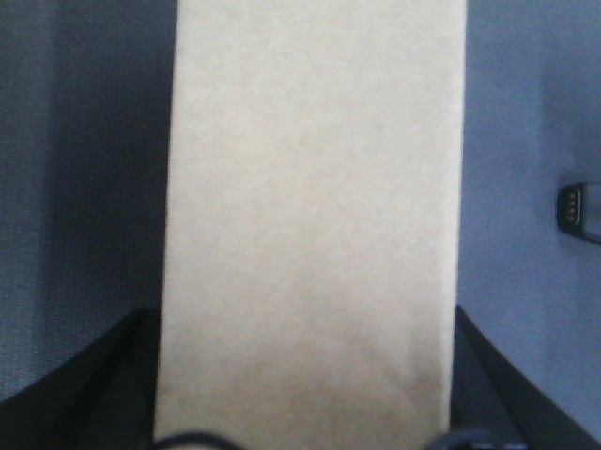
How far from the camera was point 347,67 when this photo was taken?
8.3 centimetres

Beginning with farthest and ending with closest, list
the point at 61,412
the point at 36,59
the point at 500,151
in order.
the point at 500,151, the point at 36,59, the point at 61,412

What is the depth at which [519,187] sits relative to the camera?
303mm

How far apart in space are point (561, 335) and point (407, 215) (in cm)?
29.2

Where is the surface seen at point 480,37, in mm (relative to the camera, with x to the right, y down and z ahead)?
(163, -144, 406)

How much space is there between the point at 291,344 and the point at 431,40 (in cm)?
5.8

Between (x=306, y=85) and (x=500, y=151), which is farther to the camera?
(x=500, y=151)

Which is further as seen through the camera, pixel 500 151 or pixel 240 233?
pixel 500 151

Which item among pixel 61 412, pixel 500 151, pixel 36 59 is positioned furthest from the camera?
pixel 500 151

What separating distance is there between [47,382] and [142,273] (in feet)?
0.470

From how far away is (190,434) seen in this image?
76 millimetres

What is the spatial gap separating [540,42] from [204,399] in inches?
12.97

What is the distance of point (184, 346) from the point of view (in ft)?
0.258

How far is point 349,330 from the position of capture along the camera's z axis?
7.8 cm

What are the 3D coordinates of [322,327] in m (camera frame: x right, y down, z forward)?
(0.005, 0.021, 0.078)

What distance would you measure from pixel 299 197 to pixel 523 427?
0.048 metres

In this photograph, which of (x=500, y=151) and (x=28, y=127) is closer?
(x=28, y=127)

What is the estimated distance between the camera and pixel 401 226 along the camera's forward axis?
0.081 m

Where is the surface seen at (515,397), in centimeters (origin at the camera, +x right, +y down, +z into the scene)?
(3.5, 3.0, 7.3)

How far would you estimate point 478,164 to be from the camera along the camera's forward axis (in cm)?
30.1

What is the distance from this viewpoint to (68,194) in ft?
0.642

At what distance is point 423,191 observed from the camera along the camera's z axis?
8.1 centimetres

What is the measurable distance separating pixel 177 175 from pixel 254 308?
2.7cm
